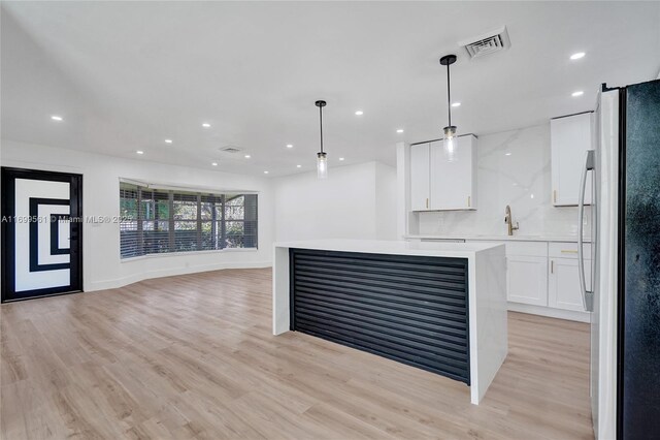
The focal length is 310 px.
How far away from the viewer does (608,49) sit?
2.42 metres

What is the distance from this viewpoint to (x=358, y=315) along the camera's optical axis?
9.32 ft

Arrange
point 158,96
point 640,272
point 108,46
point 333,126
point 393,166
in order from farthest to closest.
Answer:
point 393,166, point 333,126, point 158,96, point 108,46, point 640,272

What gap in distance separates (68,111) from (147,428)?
3.72m

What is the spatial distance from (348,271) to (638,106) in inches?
85.6

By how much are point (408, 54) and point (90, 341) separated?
158 inches

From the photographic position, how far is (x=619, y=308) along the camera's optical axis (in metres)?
1.36

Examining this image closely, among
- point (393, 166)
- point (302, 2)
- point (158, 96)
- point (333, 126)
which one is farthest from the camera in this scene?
point (393, 166)

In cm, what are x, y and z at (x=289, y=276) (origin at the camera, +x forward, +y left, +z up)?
(339, 44, -61)

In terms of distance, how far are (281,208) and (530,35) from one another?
274 inches

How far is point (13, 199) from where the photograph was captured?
194 inches

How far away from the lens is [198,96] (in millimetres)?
3301

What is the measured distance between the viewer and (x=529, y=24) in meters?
2.12

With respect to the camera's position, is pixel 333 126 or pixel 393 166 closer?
pixel 333 126

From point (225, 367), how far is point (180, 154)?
4.61 meters

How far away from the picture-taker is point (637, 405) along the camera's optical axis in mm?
1317

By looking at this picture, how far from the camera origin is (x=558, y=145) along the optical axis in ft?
13.1

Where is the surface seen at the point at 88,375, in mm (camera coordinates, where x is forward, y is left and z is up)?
(2447, 1882, -1208)

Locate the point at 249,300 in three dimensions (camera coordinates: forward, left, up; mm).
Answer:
(4848, 1248, -1232)

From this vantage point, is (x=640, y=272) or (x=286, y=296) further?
(x=286, y=296)

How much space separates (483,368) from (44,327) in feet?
15.0

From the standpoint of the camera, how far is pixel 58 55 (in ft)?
8.15

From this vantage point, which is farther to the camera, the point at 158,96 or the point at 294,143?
the point at 294,143
